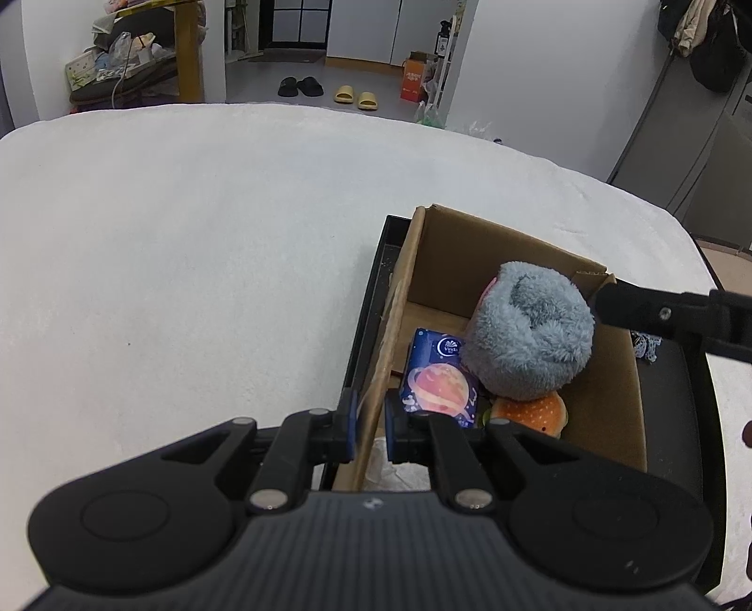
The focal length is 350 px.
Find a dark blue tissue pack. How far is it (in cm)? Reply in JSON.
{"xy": [437, 382], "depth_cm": 20.7}
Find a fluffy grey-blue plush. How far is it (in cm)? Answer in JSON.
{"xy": [528, 338], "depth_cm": 18.0}
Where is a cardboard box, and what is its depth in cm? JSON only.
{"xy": [416, 66], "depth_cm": 165.3}
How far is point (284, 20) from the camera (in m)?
2.161
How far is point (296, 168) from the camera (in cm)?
41.0
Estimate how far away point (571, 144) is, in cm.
131.2
